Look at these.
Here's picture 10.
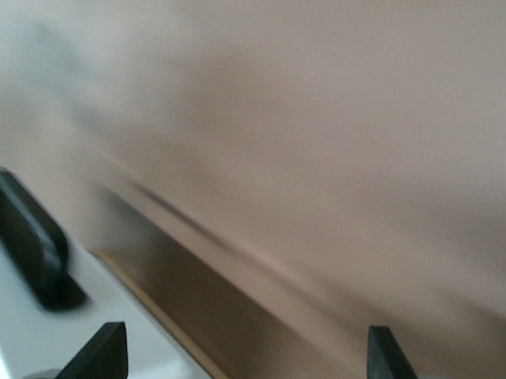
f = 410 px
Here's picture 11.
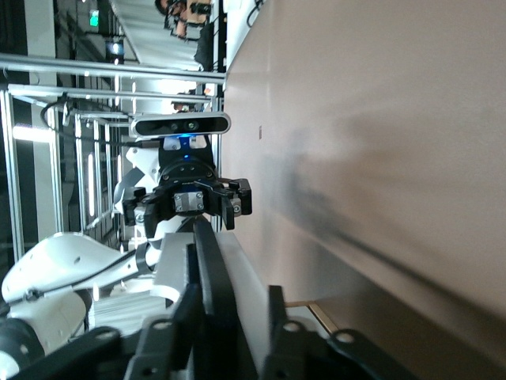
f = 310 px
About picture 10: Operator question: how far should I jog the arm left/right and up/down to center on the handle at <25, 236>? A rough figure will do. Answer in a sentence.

To point right at the handle at <25, 236>, I need to shift 15 centimeters left and 1 centimeter up.

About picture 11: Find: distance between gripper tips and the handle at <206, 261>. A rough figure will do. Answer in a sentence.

The separation between the fingertips and the handle at <206, 261> measures 3 centimeters.

